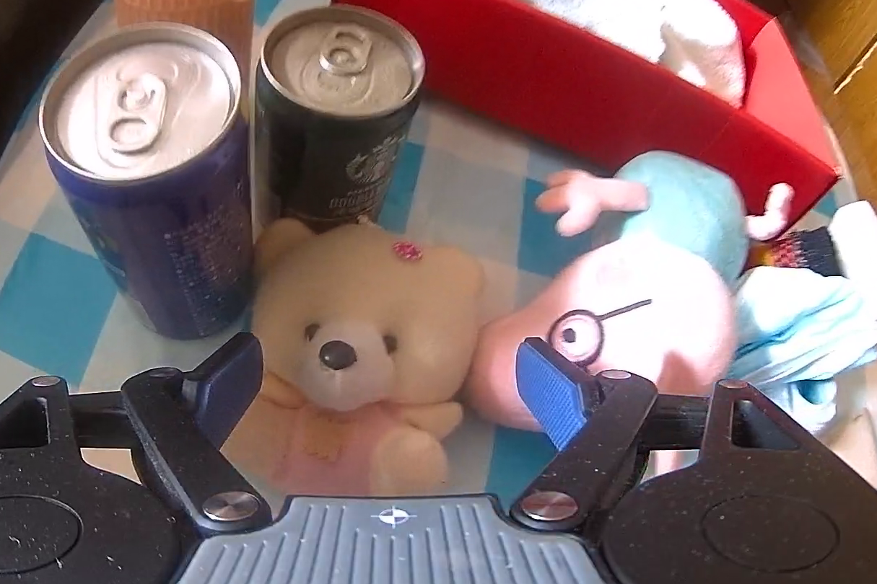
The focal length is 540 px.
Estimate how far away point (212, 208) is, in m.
0.131
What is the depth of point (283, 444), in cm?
15.9
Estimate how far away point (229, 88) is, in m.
0.128
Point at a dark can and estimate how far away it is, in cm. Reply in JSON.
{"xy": [340, 73], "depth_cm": 16.4}
